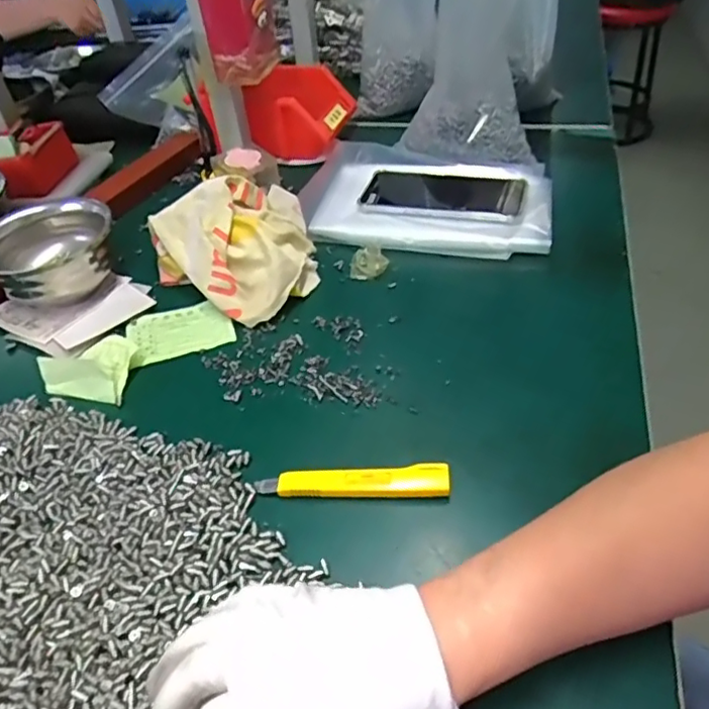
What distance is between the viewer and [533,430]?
0.449 m

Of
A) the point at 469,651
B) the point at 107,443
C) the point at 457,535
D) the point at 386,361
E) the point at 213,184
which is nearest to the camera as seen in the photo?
the point at 469,651

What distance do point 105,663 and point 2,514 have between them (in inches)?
5.40

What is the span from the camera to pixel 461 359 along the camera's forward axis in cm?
50.2

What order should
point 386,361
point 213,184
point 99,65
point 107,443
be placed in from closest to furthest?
point 107,443, point 386,361, point 213,184, point 99,65

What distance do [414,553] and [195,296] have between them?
0.332m

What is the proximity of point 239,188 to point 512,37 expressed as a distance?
372mm

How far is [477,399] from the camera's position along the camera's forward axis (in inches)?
18.38

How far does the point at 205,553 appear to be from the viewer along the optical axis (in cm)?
37.4

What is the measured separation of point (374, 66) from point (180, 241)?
0.409m

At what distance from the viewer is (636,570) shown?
0.927 ft

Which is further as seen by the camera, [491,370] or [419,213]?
[419,213]

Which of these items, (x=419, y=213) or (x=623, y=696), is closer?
(x=623, y=696)

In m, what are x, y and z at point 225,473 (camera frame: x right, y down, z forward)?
(-0.090, 0.083, 0.418)

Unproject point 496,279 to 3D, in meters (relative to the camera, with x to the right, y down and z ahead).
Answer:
(0.133, -0.071, 0.562)

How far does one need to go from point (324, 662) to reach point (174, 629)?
126mm

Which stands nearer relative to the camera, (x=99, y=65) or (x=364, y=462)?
(x=364, y=462)

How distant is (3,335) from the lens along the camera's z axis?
1.797ft

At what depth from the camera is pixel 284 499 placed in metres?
0.398

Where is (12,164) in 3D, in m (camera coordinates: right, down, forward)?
(-0.384, -0.214, 0.673)

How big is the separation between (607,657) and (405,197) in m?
0.527

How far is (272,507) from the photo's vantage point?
395mm

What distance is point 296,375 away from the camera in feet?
1.584
